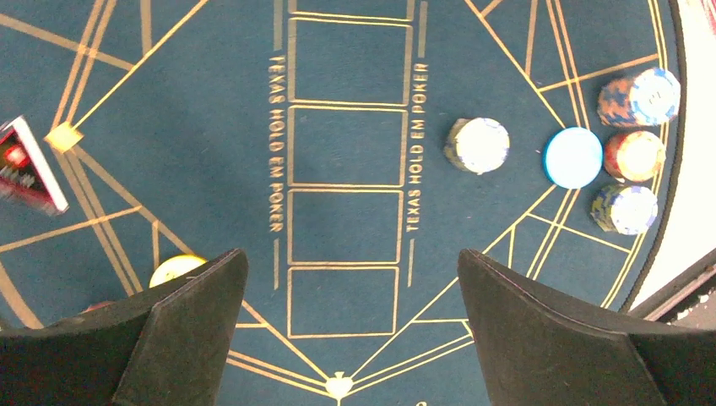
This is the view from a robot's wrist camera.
Query: Relative to the blue disc near (x=572, y=151), which way is the yellow disc near (x=175, y=266) in the photo: right or left?
Result: Left
Query: To get the blue disc near (x=572, y=151) onto the yellow disc near (x=175, y=266), is the required image direction down or up?
Result: Down
Query: If the camera-carrying gripper advances 9.4cm, do the fingertips stop short of the point even with the yellow disc near (x=175, y=266)?
Result: No
